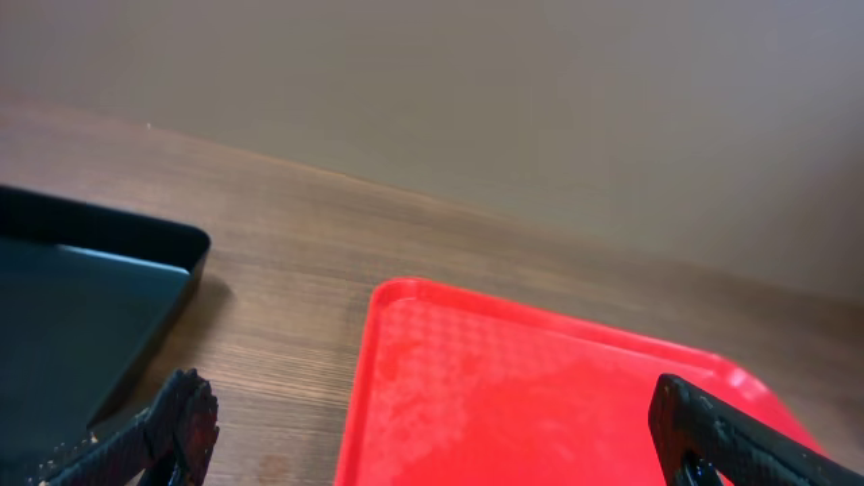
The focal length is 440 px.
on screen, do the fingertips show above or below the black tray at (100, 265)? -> Below
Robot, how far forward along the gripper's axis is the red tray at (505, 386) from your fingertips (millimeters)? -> Approximately 193 millimeters
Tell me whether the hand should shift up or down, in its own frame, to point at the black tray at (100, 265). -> Down
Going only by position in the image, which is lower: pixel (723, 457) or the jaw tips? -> Pixel (723, 457)
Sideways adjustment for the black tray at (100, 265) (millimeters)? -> Left by 249 millimeters
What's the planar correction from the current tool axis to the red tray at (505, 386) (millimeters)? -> Right by 58 millimeters / down by 183 millimeters
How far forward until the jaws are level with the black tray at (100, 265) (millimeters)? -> Approximately 214 millimeters
